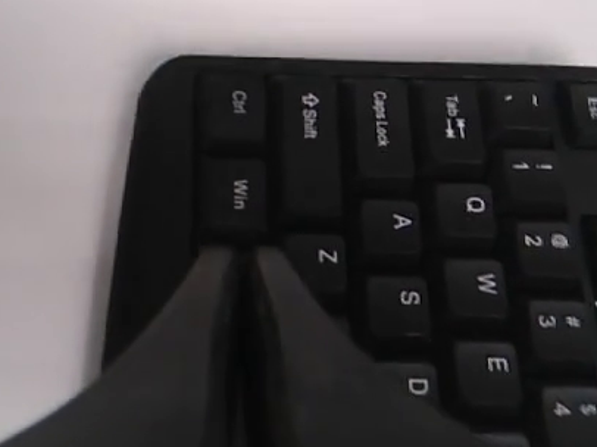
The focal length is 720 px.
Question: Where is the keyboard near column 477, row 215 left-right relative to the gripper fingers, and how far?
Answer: Right: 2.4 inches

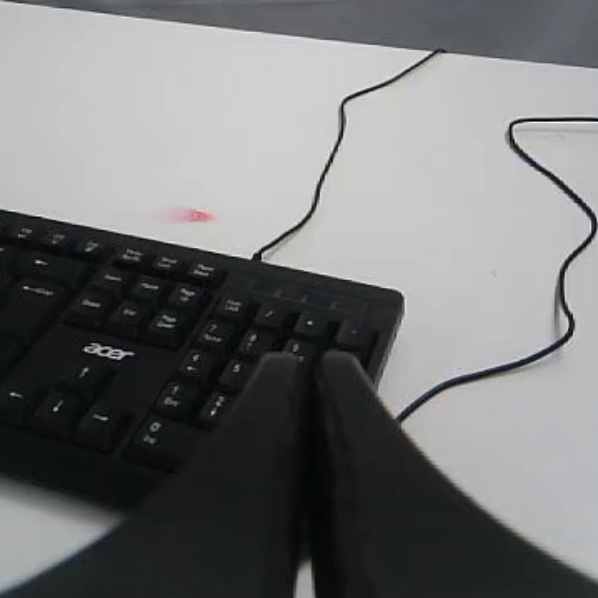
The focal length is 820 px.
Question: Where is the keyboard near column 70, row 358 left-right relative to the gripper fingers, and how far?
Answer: Left: 3.6 inches

